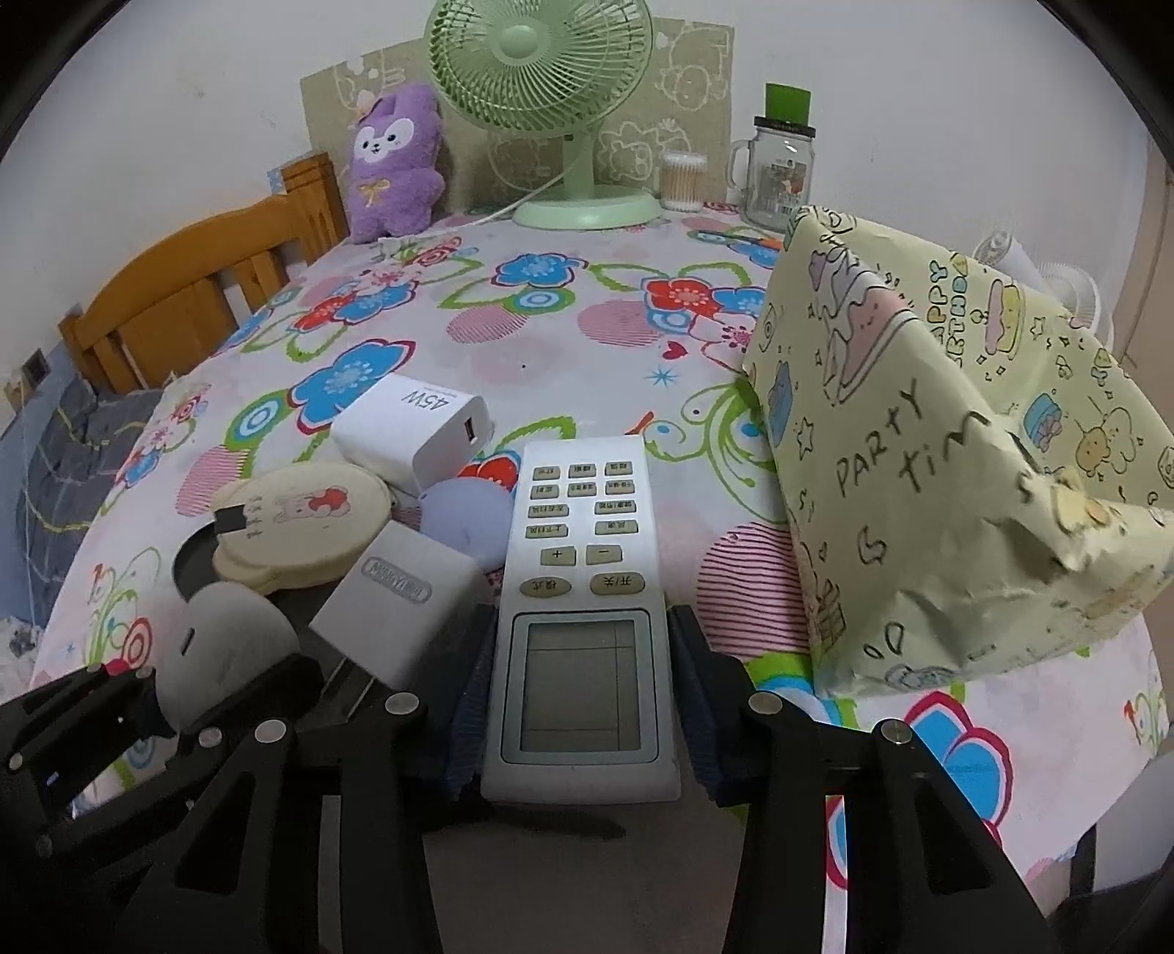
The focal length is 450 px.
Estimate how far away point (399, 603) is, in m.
0.119
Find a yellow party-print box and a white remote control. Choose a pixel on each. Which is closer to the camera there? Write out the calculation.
Yellow party-print box: pixel (915, 459), depth ≈ 7.0 cm
White remote control: pixel (580, 700), depth ≈ 9.5 cm
Depths: 7.0 < 9.5
Closer to the camera: yellow party-print box
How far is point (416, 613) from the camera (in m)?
0.117
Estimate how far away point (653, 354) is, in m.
0.236
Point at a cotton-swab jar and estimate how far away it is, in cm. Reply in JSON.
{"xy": [682, 170], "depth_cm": 42.1}
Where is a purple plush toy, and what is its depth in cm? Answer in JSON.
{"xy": [397, 183], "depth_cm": 40.7}
